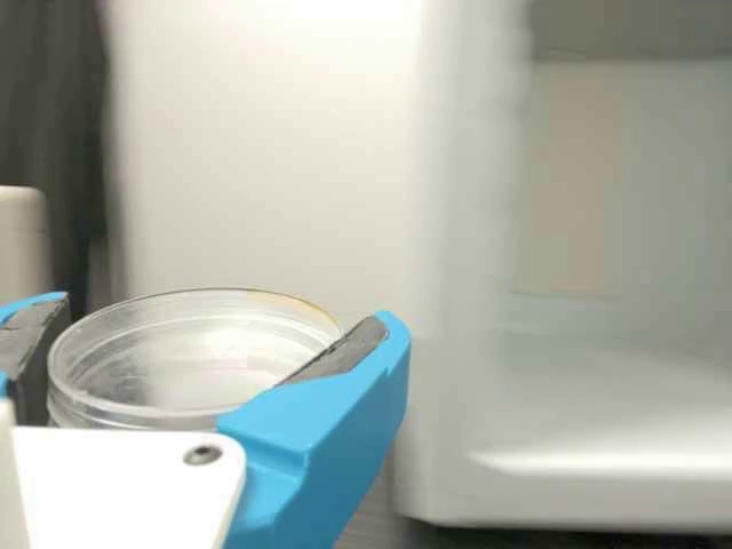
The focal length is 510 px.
**For this image, determine the depth of the spot at [700, 464]. No need to be exact. Say it as you would aloud.**
Two hundred sixty-two millimetres

**Camera-wise, the spot at [508, 496] or the spot at [631, 169], which is closer?**
The spot at [508, 496]

**How far away from the viewer does the spot at [705, 522] sit? No need to be exact. Say it as you would aloud.**
Two hundred fifty-five millimetres

**Relative to the camera, is the spot at [603, 323] nearer than the spot at [475, 411]? Reply YES or NO.**
NO

**Report the depth value at the spot at [570, 453]. No need to be exact. Say it as you would aloud.**
Two hundred seventy-five millimetres

